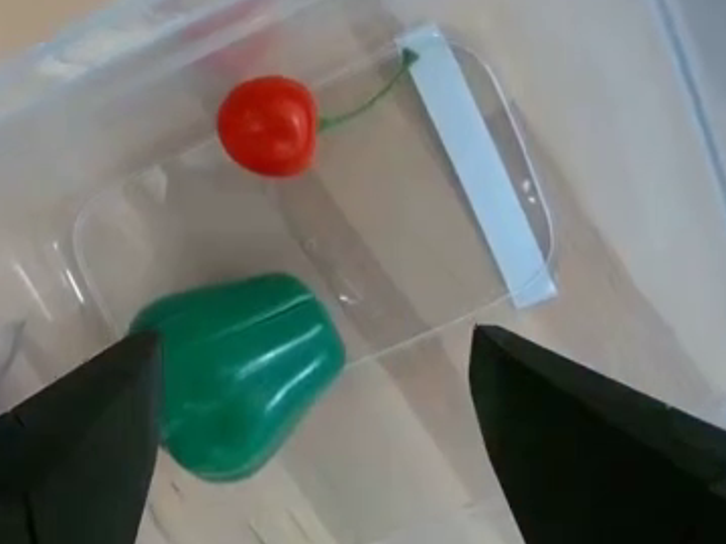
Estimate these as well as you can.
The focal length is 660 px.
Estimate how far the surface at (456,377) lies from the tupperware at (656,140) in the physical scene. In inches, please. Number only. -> 3.4
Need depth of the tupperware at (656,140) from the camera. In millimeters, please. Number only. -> 193
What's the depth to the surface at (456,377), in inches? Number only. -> 8.1
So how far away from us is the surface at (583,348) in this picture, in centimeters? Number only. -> 20.6
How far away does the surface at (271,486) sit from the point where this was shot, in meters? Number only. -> 0.210
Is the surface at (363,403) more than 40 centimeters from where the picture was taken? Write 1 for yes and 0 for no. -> 0
